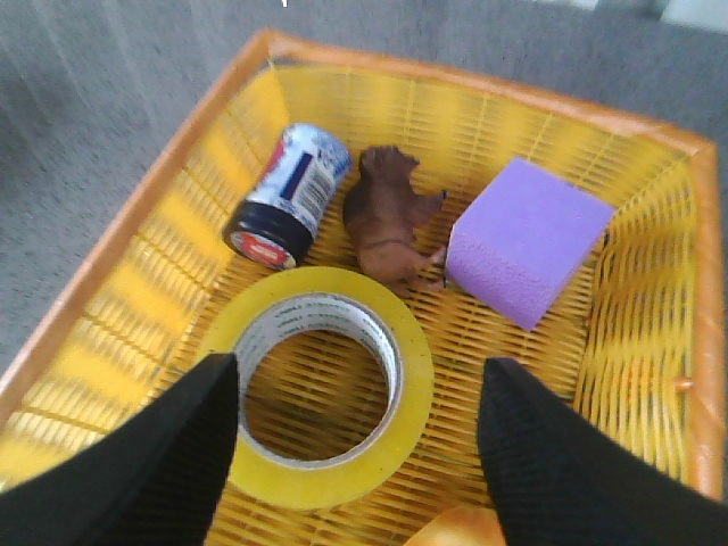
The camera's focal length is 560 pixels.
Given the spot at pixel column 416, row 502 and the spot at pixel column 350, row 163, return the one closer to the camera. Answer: the spot at pixel column 416, row 502
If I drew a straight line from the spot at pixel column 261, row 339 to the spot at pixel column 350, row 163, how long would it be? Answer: ~13.7 centimeters
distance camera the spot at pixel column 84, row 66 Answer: ~43.5 centimeters
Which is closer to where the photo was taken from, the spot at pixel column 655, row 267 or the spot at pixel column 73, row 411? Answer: the spot at pixel column 73, row 411
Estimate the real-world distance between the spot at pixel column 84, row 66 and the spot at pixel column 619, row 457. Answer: ~47.2 centimeters
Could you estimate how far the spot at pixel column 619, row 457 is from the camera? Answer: ~7.2 centimeters
